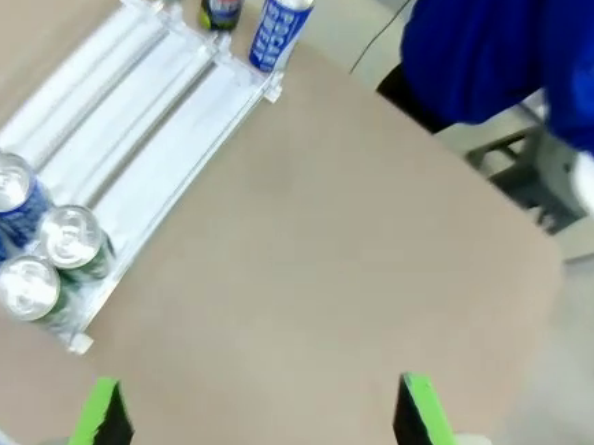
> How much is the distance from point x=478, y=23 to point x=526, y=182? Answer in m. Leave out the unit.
0.746
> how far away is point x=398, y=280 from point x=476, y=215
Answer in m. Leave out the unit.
0.151
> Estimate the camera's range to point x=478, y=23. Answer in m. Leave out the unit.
0.751
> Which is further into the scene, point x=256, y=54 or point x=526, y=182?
point x=526, y=182
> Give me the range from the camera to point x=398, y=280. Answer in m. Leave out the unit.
0.582
